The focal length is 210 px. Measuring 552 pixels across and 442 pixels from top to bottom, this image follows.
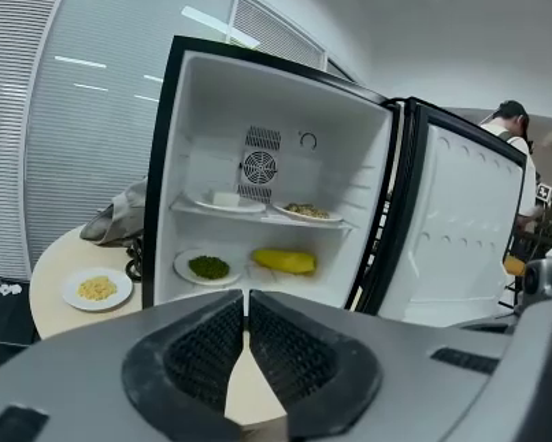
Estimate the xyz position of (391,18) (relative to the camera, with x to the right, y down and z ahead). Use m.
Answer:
(1.753, -2.686, 1.929)

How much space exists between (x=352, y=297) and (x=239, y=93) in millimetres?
467

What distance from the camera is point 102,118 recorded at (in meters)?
0.77

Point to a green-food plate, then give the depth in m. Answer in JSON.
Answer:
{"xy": [208, 267], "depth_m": 0.442}

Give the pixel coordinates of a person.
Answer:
[510, 130]

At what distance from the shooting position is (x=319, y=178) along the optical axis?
21.42 inches

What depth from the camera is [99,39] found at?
0.59 meters

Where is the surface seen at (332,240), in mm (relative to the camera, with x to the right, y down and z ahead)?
(129, 45, 482)

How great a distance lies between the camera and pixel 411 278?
1.135ft

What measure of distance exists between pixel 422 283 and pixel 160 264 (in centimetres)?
48.8

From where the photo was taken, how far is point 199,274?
0.41 m

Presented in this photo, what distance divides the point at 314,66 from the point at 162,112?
2.03 m

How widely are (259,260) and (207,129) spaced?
35.0 centimetres

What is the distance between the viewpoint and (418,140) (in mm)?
307

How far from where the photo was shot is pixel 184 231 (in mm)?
470

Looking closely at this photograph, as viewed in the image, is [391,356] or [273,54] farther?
[273,54]

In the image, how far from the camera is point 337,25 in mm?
1680

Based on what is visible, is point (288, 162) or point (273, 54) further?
point (273, 54)
